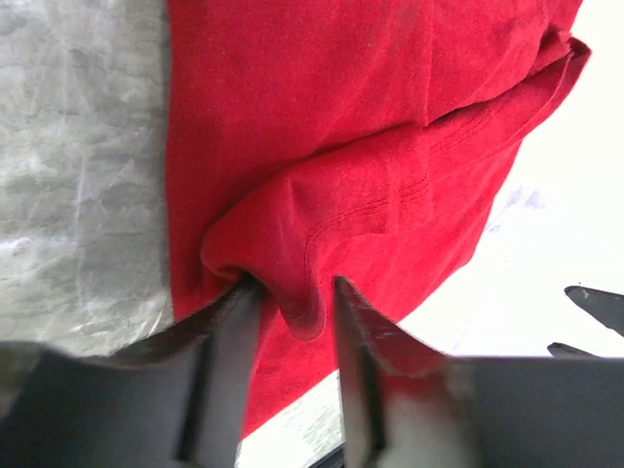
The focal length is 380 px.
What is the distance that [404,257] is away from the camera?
0.842 feet

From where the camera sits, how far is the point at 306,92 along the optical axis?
0.131 m

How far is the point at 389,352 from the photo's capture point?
0.248 feet

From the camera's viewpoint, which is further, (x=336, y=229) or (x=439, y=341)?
(x=439, y=341)

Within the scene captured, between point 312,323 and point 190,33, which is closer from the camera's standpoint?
point 190,33

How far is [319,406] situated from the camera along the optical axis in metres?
0.344

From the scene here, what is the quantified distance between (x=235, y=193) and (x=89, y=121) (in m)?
0.050

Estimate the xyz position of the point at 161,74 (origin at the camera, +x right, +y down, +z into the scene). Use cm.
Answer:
(-4.2, -4.6, 10.7)

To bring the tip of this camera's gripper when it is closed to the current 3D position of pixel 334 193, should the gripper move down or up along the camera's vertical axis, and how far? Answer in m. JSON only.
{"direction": "up", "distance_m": 0.035}

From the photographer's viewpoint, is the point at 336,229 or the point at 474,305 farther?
the point at 474,305

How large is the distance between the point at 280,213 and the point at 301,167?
0.021 meters

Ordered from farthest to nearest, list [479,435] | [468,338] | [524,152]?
[468,338]
[524,152]
[479,435]

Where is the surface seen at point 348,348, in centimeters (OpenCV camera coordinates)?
(0.9, 2.7, 9.1)

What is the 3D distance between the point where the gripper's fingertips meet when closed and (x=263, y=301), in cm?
1.5

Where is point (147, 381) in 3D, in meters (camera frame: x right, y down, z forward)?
(-0.022, 0.019, 0.050)

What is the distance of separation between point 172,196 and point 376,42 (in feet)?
0.293

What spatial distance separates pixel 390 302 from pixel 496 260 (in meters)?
0.317

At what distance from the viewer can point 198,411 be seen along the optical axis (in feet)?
0.238

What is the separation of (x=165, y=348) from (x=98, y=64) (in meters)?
0.073

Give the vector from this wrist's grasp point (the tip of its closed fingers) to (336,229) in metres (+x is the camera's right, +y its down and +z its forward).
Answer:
(0.017, -0.021, 0.015)

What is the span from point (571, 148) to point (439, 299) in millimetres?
261

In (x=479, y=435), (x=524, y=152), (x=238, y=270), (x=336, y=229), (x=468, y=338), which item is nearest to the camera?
(x=479, y=435)

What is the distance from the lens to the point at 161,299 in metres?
0.151

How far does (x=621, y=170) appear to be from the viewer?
0.534 metres

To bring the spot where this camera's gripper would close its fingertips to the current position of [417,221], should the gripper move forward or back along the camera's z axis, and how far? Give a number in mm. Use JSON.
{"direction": "forward", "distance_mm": 35}

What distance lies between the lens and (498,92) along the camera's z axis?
188 millimetres

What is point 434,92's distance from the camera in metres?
0.162
